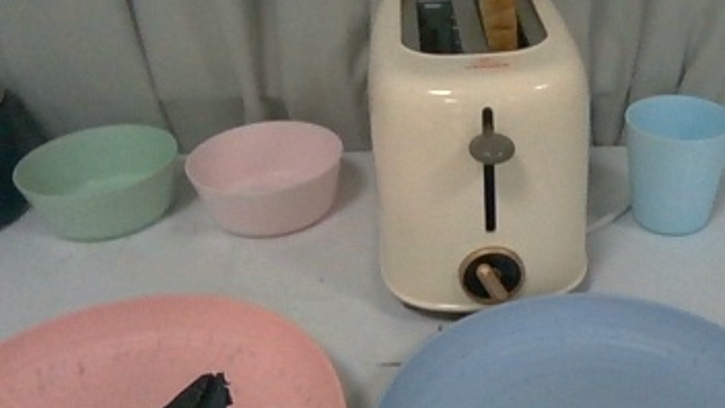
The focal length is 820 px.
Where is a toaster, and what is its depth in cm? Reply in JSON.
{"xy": [476, 128], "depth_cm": 45.2}
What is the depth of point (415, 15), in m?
0.550
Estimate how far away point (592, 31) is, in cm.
65.3
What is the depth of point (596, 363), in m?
0.481
